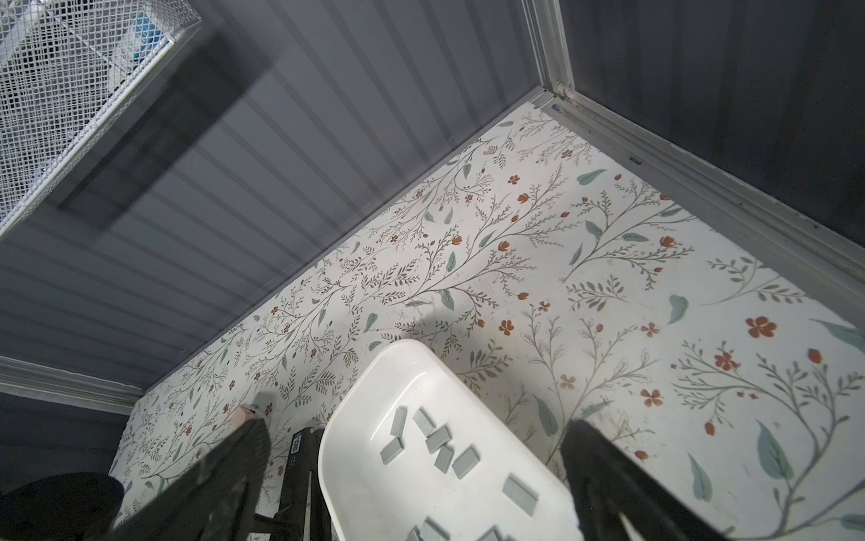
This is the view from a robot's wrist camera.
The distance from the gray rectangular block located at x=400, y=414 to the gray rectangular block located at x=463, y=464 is 9.0 centimetres.
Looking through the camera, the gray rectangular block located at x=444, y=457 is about 30.3 centimetres away.
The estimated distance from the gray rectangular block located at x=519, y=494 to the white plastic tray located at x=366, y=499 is 15.1 centimetres.
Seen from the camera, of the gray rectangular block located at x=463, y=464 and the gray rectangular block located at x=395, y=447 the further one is the gray rectangular block located at x=395, y=447.
